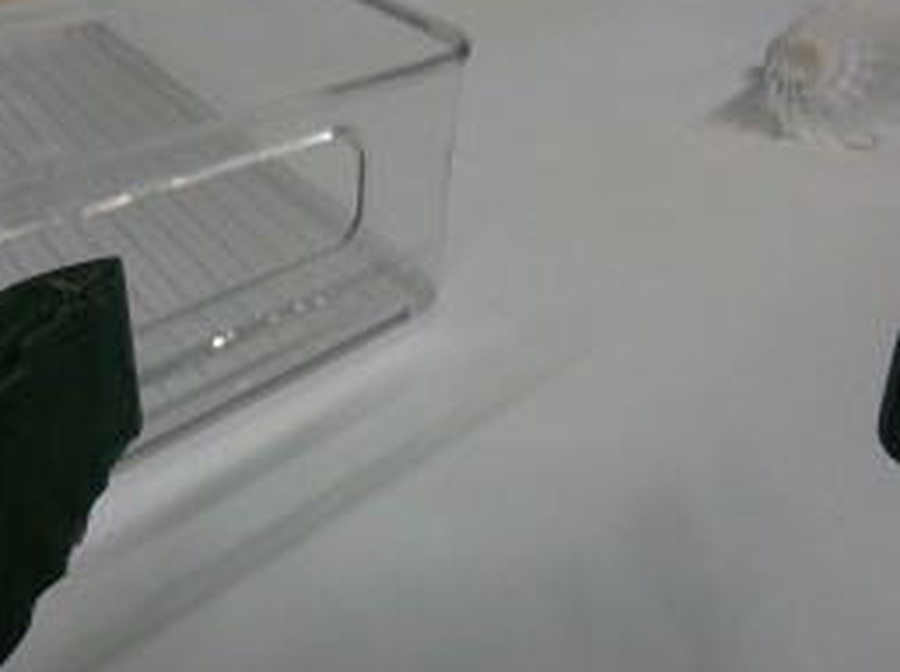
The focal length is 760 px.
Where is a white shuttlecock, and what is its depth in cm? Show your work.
Position in the image: (849, 61)
Edge pixels: (834, 142), (858, 0)
Size in the image = √((858 − 834)² + (142 − 0)²) = 144 px
Actual size ≈ 6.1 cm
Depth = focal length × actual size ÷ size in the image = 760 × 6.1 ÷ 144 = 32.2 cm
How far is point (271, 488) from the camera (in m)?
0.169
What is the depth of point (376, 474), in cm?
17.4
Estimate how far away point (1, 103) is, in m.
0.289
